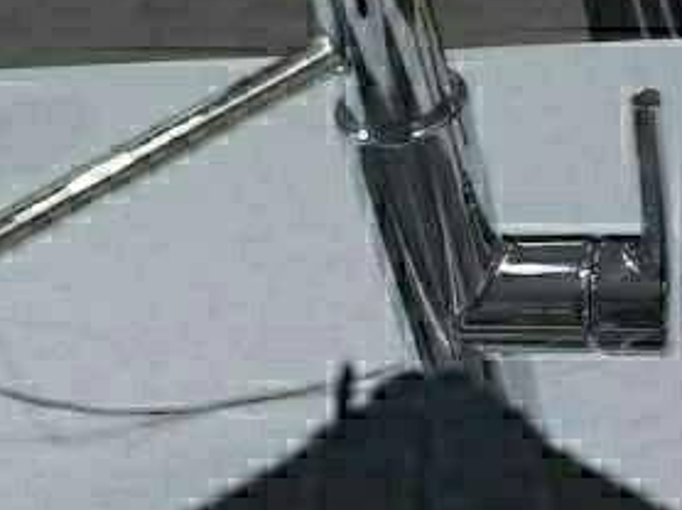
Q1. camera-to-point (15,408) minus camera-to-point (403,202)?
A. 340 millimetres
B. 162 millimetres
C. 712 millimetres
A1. A. 340 millimetres

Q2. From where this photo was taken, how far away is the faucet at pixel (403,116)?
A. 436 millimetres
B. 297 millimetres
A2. A. 436 millimetres

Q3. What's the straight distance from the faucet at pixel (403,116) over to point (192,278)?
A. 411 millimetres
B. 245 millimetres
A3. A. 411 millimetres

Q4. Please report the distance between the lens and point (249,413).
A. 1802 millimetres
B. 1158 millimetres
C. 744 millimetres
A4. C. 744 millimetres

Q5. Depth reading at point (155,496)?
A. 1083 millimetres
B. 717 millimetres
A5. B. 717 millimetres

